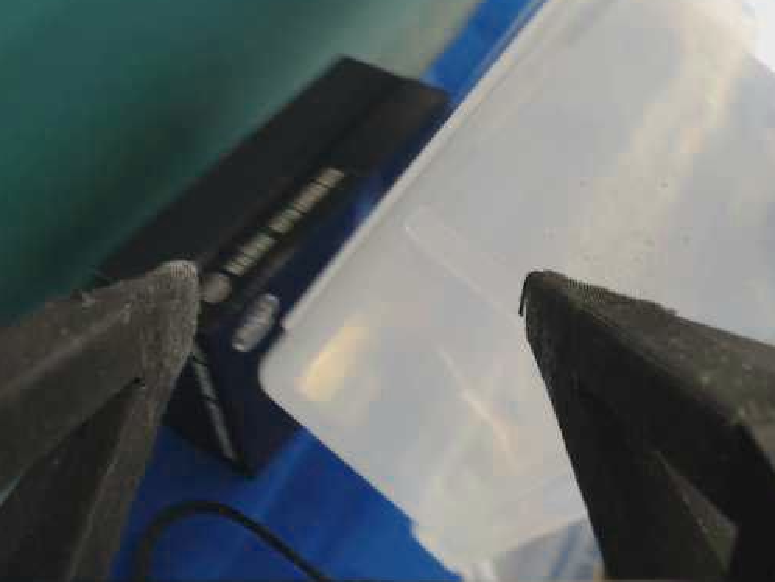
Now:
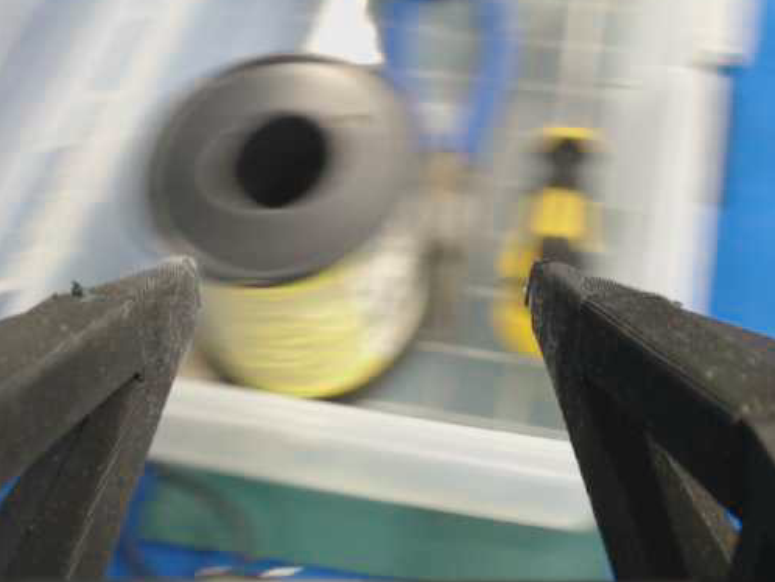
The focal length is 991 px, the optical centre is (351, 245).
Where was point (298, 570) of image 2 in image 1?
out of view
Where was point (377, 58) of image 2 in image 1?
hidden
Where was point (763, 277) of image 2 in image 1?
out of view
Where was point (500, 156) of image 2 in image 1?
out of view
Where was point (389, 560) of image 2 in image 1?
out of view
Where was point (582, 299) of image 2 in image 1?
on the gripper
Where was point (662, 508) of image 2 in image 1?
on the gripper
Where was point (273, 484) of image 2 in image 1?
out of view
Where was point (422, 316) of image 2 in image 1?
out of view
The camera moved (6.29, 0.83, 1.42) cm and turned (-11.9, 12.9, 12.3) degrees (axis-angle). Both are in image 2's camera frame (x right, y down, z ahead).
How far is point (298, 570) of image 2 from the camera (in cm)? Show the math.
Same point in image 1: out of view, so can't triangulate
Estimated depth ≈ 30.4 cm
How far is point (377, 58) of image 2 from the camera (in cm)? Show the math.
Same point in image 1: hidden, so can't triangulate
Estimated depth ≈ 40.9 cm
